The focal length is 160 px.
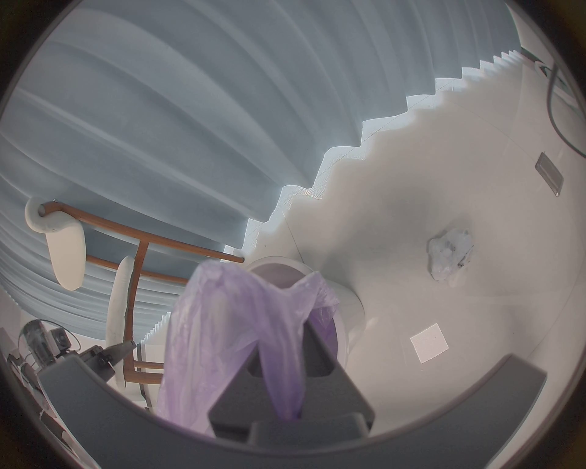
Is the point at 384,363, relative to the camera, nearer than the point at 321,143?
Yes

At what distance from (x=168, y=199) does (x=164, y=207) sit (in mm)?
31

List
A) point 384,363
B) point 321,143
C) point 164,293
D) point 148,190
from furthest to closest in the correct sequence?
point 164,293
point 321,143
point 148,190
point 384,363

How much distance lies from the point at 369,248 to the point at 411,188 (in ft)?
0.67

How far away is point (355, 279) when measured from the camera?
384 millimetres

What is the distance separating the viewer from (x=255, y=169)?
0.50 metres

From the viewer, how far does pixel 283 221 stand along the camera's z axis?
61.3 cm

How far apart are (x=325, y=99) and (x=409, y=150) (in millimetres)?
295

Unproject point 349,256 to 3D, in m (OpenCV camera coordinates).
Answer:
(0.155, 0.058, 0.413)

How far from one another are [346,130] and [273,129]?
0.793 ft

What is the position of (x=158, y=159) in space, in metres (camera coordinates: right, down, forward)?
(-0.344, -0.193, 0.306)

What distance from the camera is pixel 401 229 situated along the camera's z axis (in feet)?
1.15

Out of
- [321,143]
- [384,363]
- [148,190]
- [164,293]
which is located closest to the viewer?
[384,363]

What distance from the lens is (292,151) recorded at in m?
0.43

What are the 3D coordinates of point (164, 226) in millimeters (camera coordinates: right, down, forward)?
(-474, -32, 489)

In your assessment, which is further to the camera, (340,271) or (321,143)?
(321,143)

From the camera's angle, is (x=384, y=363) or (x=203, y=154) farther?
(x=203, y=154)

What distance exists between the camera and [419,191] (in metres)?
0.34

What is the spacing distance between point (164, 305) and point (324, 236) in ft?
3.73

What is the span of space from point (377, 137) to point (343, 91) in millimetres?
209

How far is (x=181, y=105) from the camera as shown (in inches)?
10.64

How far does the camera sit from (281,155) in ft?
1.36

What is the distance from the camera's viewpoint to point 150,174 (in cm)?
35.2
